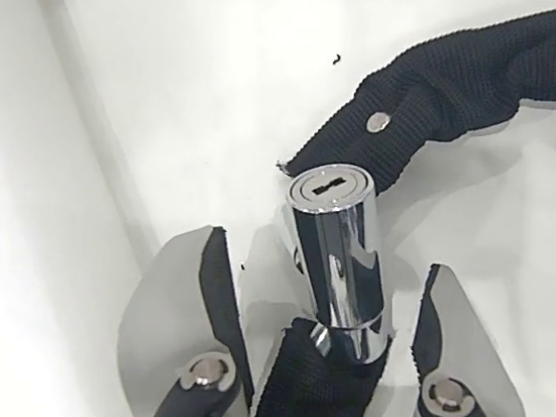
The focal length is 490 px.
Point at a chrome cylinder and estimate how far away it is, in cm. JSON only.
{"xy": [333, 234], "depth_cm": 10.0}
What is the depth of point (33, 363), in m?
0.112
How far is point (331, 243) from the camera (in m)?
0.101
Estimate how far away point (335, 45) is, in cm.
14.1
